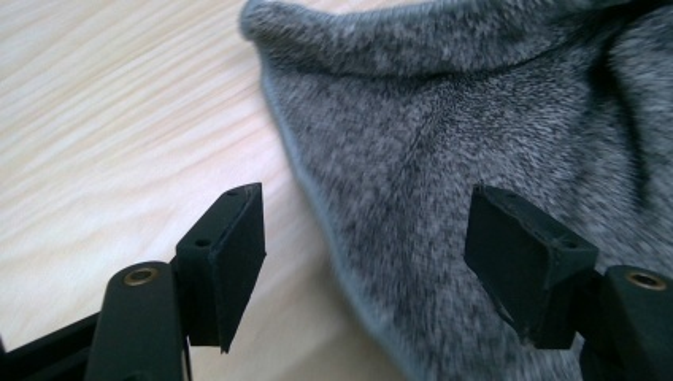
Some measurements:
The point at x=603, y=335 has a depth from the camera of 6.1 centimeters.
The segment joining the point at x=376, y=24 and the point at x=184, y=103 has a length of 9.2 centimeters.
When the point at x=116, y=53 and the point at x=351, y=291 are compared by distance to the camera, the closer is the point at x=351, y=291.
The range from the camera to the point at x=376, y=24 is 13.6 centimeters.
Seen from the camera, the point at x=184, y=103 lies at a depth of 15.7 centimeters.
